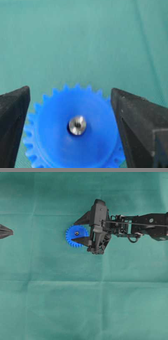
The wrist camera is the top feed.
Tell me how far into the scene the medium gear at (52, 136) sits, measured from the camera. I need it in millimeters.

Roughly 186 mm

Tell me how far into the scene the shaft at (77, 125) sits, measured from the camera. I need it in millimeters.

Roughly 187 mm

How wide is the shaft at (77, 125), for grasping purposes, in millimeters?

Roughly 12 mm

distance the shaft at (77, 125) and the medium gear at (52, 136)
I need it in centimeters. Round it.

Roughly 2 cm

